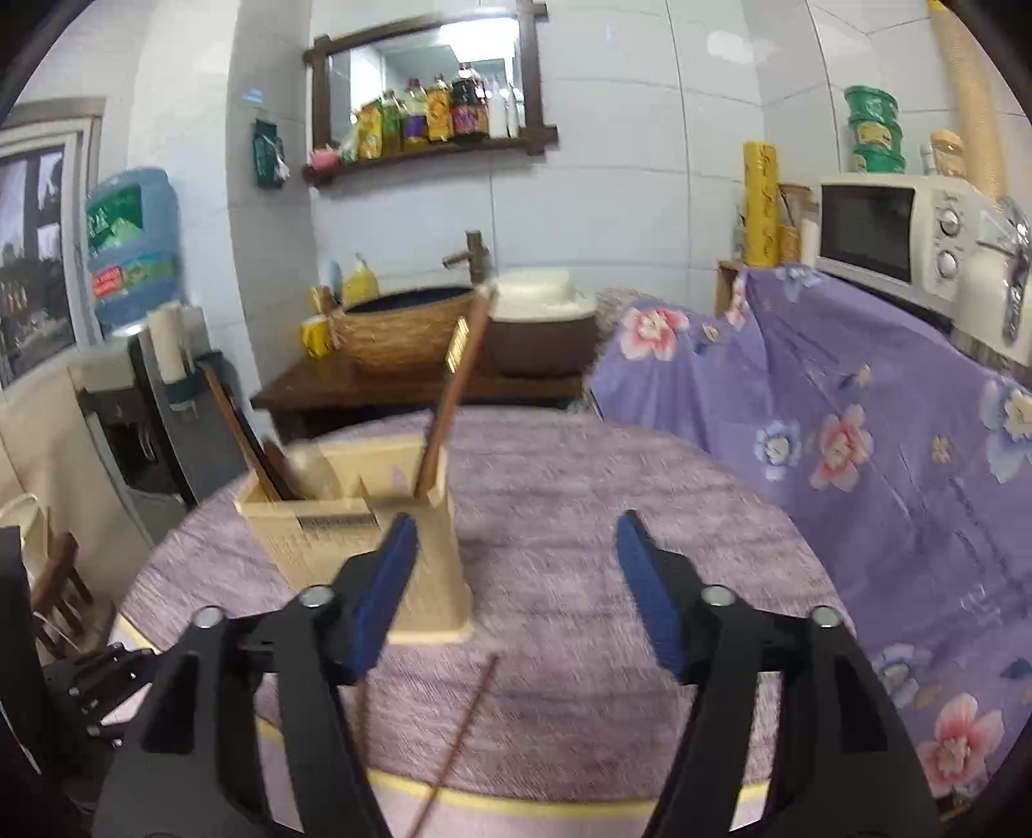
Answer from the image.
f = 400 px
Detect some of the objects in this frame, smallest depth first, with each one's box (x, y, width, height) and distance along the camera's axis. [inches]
- beige plastic utensil holder: [236, 436, 235, 208], 8.7 in
- brown wooden chopstick: [204, 367, 78, 135], 8.8 in
- brown wooden chopstick: [413, 286, 83, 212], 10.3 in
- yellow cylindrical box: [744, 141, 36, 127], 28.7 in
- brown pot: [485, 312, 113, 66], 29.1 in
- brown pot: [330, 286, 143, 85], 30.8 in
- yellow soap bottle: [340, 254, 39, 55], 43.1 in

